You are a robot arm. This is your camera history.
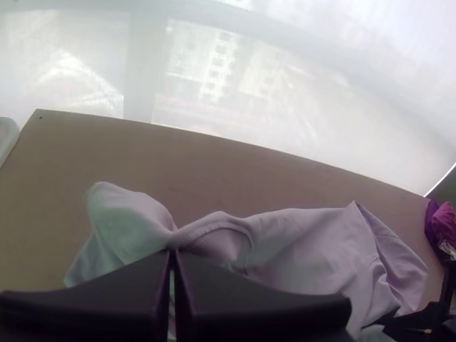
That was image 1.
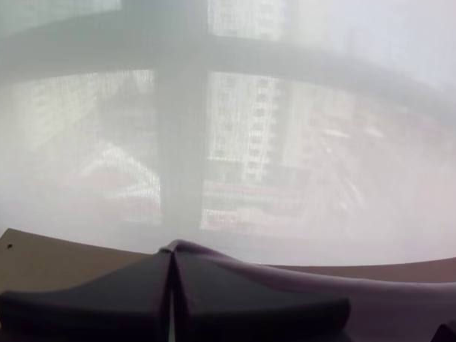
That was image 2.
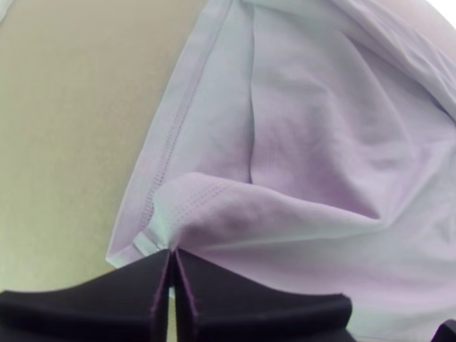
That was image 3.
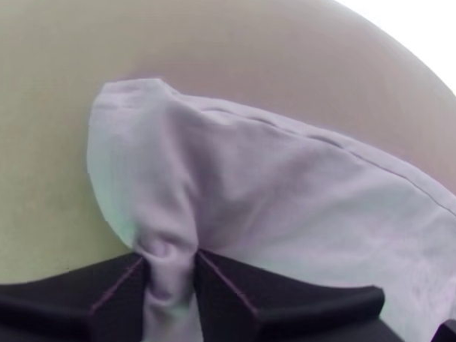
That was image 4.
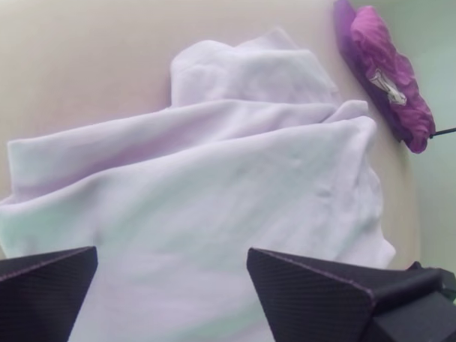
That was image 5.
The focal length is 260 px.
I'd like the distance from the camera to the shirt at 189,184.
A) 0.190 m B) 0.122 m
B)
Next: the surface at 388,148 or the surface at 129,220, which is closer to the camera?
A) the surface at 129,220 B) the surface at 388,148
A)
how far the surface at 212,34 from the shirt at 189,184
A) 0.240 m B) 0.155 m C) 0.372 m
B)
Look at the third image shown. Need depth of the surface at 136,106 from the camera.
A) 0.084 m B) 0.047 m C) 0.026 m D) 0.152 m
D)
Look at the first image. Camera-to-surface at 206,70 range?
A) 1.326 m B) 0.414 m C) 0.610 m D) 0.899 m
C)
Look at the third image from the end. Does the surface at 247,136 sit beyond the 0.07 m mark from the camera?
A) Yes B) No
A)
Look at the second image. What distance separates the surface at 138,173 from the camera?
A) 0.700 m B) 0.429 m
B)
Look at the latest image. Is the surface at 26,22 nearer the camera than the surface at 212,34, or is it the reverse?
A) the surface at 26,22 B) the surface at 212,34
A)
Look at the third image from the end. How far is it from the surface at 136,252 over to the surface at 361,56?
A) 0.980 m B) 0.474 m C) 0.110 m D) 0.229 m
D)
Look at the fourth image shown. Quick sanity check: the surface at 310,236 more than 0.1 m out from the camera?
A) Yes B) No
A)
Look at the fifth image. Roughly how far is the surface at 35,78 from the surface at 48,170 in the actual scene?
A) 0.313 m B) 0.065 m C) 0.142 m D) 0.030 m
B)
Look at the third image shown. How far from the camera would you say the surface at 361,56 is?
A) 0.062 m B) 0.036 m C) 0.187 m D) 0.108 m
C)
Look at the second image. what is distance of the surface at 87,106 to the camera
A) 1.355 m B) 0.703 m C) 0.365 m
C)
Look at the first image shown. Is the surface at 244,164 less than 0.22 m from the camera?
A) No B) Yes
A)
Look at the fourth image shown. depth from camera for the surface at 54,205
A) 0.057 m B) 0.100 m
B)
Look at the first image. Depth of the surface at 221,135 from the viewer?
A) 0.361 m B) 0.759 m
B)
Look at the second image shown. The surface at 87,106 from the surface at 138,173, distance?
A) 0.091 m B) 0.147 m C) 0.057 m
B)
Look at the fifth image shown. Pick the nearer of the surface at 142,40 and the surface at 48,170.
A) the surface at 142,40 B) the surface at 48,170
B)
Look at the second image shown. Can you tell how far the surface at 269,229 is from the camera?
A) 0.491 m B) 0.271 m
A)
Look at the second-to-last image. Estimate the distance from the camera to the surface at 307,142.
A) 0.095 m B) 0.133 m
B)
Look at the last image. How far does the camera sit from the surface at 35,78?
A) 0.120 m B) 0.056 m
A)
